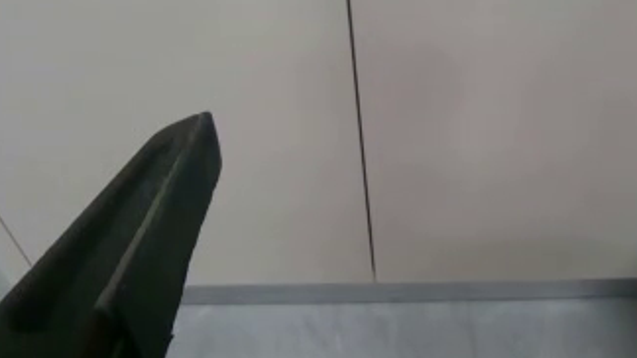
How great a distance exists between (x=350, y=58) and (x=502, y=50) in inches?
5.36

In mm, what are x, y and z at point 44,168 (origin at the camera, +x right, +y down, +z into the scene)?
(-277, -12, 703)

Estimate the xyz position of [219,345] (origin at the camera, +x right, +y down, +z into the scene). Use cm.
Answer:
(-13.1, 22.7, 91.5)

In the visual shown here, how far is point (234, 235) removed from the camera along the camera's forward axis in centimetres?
76.4

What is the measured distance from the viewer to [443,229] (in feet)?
2.402

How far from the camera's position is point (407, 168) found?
2.190ft

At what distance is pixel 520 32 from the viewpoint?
1.767 ft

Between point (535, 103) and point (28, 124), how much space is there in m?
0.491

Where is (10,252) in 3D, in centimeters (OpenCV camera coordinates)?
(-35.4, 8.5, 80.8)

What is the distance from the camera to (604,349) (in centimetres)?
81.6

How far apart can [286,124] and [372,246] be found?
8.19 inches

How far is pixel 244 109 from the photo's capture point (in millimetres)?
629

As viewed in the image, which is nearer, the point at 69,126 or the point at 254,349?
the point at 69,126

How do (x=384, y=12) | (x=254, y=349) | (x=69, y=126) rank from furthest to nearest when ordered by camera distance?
(x=254, y=349) → (x=69, y=126) → (x=384, y=12)

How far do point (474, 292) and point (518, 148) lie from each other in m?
0.328

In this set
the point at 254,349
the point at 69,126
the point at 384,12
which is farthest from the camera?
the point at 254,349

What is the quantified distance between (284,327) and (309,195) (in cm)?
28.6

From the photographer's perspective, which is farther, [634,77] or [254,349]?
[254,349]

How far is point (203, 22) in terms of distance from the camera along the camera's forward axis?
22.25 inches

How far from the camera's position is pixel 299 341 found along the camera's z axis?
35.44 inches

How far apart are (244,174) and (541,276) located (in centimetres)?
38.9

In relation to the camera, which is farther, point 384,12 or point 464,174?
point 464,174

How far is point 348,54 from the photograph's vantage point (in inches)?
22.57
